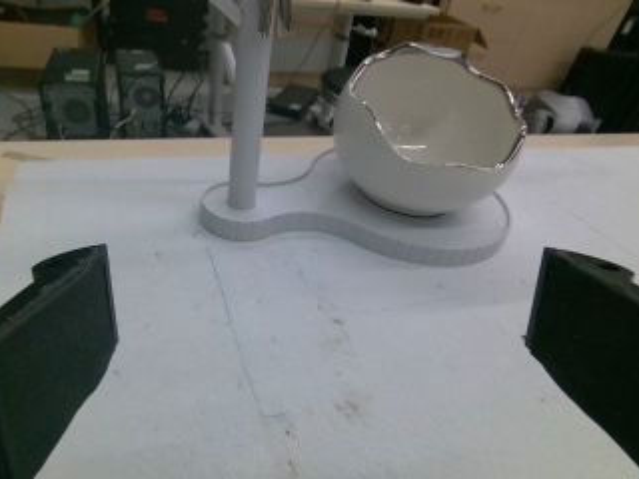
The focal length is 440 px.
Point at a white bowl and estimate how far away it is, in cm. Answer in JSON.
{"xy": [428, 124], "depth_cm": 37.0}
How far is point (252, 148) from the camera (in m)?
0.28
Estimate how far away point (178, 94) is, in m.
2.28
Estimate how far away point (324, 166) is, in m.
0.38
